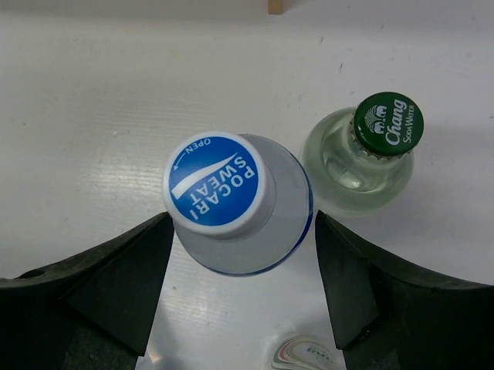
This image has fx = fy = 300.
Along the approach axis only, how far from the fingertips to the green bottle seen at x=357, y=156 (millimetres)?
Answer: 13
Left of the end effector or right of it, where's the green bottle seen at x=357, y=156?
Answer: right
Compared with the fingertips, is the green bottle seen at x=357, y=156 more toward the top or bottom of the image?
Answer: top
